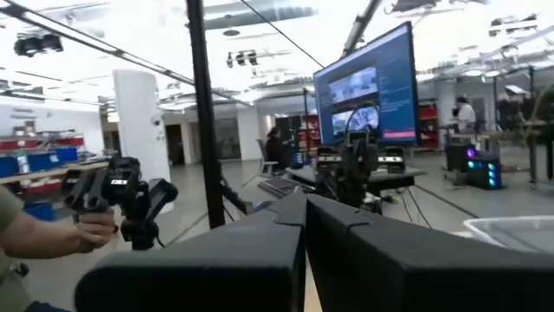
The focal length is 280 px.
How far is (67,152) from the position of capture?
11.399ft

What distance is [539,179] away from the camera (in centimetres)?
421.7

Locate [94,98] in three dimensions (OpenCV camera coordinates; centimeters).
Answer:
(-321.6, -103.7, 491.4)

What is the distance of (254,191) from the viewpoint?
57.10 inches

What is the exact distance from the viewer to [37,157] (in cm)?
304.7

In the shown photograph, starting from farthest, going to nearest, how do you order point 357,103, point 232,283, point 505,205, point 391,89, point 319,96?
point 505,205 > point 319,96 > point 357,103 > point 391,89 > point 232,283

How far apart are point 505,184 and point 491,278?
559.2cm

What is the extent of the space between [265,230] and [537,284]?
48 millimetres

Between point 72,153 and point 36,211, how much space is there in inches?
30.62

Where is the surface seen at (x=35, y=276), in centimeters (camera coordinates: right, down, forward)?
(-233.0, 114.6, 267.8)

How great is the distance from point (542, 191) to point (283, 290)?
5.343 m

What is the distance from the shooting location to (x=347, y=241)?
69mm

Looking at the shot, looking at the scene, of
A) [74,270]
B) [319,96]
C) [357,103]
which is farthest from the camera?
[74,270]

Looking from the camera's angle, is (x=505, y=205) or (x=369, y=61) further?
(x=505, y=205)

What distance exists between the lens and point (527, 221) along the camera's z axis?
535 millimetres

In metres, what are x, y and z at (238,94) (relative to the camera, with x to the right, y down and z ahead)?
(-0.695, -1.144, 5.099)

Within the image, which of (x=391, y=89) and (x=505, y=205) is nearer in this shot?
(x=391, y=89)

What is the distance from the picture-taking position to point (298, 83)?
5.051m

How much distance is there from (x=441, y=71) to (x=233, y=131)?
3845 mm

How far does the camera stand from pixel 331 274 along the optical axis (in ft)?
0.258

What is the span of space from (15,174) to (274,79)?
3777 mm

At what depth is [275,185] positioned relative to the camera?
138.4 cm

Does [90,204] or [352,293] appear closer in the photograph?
[352,293]
